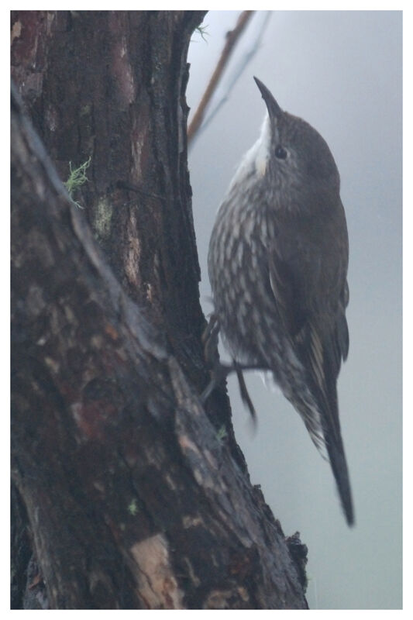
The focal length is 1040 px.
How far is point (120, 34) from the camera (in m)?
0.292
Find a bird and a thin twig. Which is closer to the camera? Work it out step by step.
Bird: pixel (288, 276), depth ≈ 35.3 cm
Thin twig: pixel (218, 71), depth ≈ 31.8 cm
Compare the depths: 31.8 < 35.3
Answer: thin twig
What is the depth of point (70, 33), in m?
0.289
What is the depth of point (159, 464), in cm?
25.4
